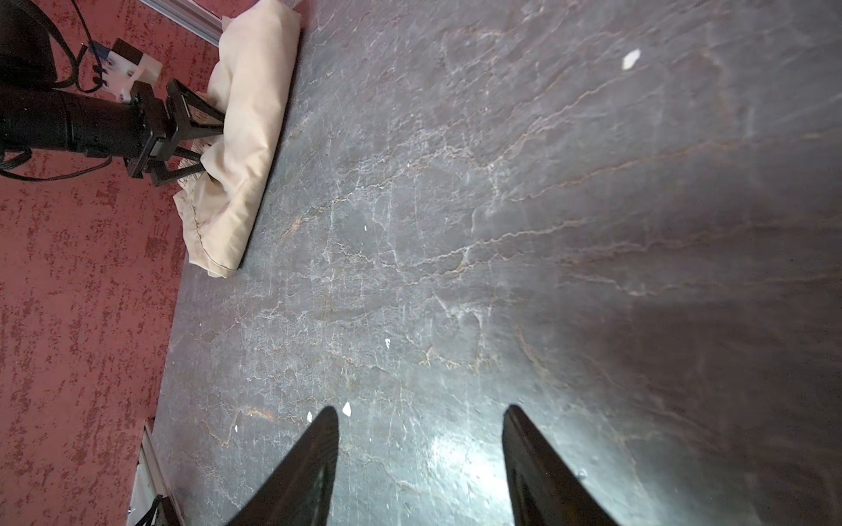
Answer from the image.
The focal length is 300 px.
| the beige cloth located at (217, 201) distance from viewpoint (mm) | 383 |
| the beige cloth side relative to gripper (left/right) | left |
